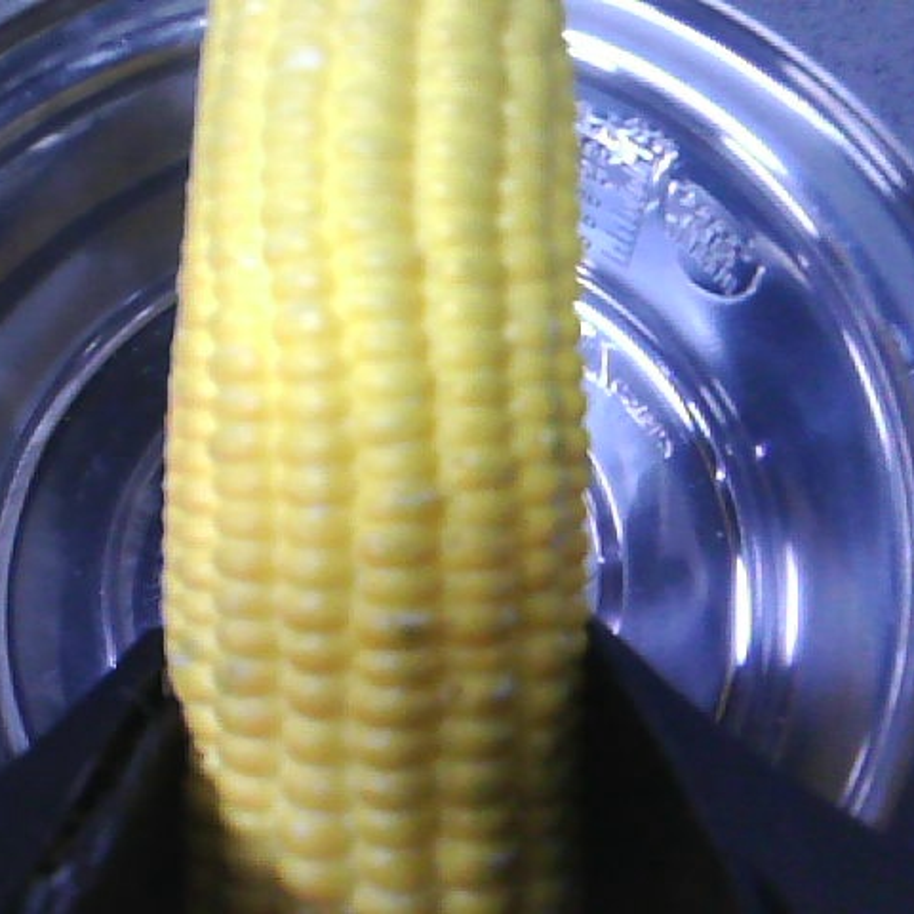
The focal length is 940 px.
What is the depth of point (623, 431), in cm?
23.8
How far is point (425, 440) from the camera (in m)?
0.09
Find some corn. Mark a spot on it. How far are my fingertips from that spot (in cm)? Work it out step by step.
Where the fingertips would meet: pixel (378, 692), depth ≈ 11.7 cm
Corn: pixel (374, 610), depth ≈ 8.4 cm
Ahead = object depth - fingertip depth = 8.4 - 11.7 = -3.3 cm
Right of the fingertips ≈ -0.1 cm
Down from the fingertips ≈ -1.6 cm
Straight-line distance = sqrt(ahead^2 + right^2 + down^2) = sqrt((-3.3)^2 + (-0.1)^2 + (-1.6)^2) = 3.7 cm
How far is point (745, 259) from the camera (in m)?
0.19
